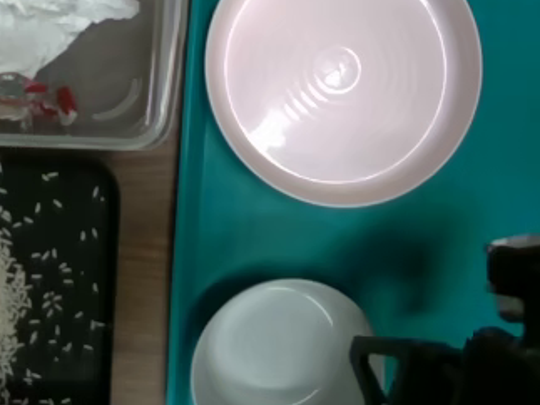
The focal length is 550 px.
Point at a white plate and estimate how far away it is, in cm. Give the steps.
Pixel: (345, 41)
Opposite edges: (206, 66), (480, 66)
Span in pixels = 480 - 206 = 274 px
Actual span ~ 18.6 cm
Depth = focal length * actual span / span in pixels = 550 * 18.6 / 274 = 37.3 cm
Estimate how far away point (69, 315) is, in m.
0.37
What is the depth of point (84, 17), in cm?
34.8
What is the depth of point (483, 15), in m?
0.39
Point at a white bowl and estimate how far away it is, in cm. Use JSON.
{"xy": [275, 384], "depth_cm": 37.6}
